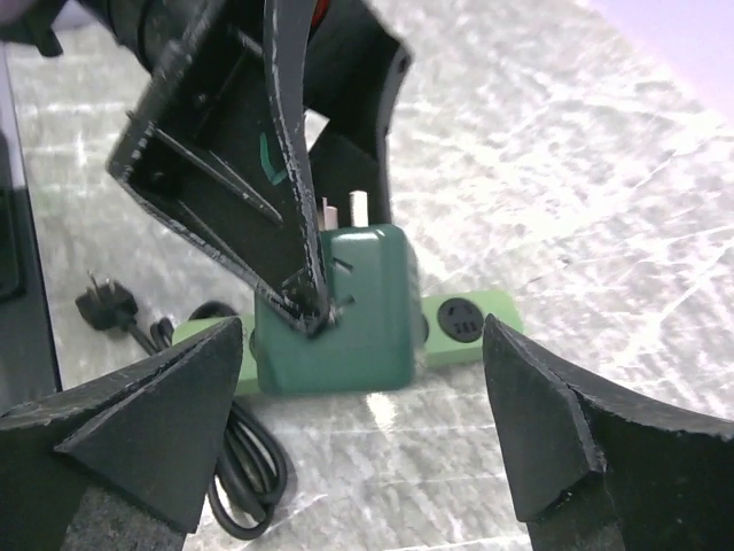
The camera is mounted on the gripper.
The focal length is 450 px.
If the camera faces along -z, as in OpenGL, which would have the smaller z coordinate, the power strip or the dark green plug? The power strip.
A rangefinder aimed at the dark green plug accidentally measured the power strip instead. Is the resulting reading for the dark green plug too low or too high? Too high.
